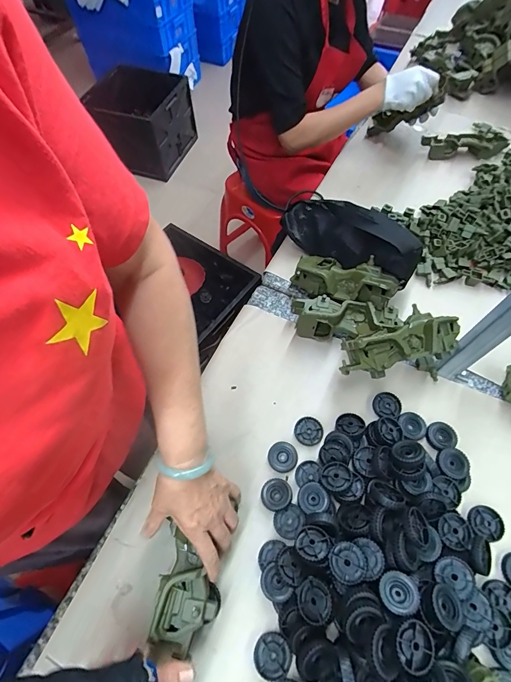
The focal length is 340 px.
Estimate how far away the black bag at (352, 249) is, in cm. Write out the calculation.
Endpoints: (284, 213), (419, 262)
Actual size ≈ 26.5 cm
Size in the image = sqrt((419 - 284)^2 + (262 - 213)^2) = 144 px
Depth = focal length * actual size / size in the image = 340 * 26.5 / 144 = 62.6 cm
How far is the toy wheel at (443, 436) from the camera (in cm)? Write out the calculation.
Endpoints: (425, 437), (457, 437)
Actual size ≈ 4.9 cm
Size in the image = 457 - 425 = 32 px
Depth = focal length * actual size / size in the image = 340 * 4.9 / 32 = 52.1 cm
